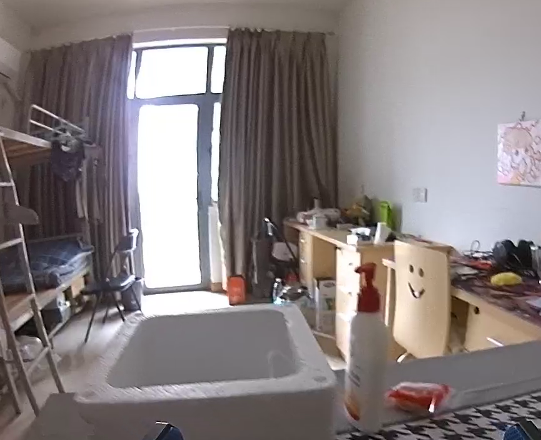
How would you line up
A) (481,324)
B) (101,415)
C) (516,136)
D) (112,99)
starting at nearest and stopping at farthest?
(101,415) → (481,324) → (516,136) → (112,99)

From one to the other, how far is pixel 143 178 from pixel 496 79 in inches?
126.60

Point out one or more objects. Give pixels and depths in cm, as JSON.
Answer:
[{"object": "white foam box", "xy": [221, 414], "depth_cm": 20.5}, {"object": "red packet", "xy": [417, 396], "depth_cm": 42.1}]

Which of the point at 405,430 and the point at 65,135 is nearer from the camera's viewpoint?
the point at 405,430

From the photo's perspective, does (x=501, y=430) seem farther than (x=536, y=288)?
No

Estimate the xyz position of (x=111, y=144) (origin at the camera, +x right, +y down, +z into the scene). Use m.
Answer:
(-1.553, -0.792, 3.511)

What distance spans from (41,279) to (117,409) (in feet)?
9.652

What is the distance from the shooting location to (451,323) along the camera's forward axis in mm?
1131

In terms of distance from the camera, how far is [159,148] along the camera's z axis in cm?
379.5

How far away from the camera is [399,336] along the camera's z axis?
1.390 meters

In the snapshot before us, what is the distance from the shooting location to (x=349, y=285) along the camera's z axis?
202.0 centimetres

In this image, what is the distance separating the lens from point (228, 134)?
3.731 m

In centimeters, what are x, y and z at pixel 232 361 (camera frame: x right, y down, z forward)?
(-4.0, 13.6, 36.0)

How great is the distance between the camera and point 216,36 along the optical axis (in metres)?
3.680

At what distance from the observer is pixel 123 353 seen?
276 millimetres

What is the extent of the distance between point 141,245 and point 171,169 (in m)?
0.803

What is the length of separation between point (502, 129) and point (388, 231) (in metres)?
0.809

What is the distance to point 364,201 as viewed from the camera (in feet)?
9.938
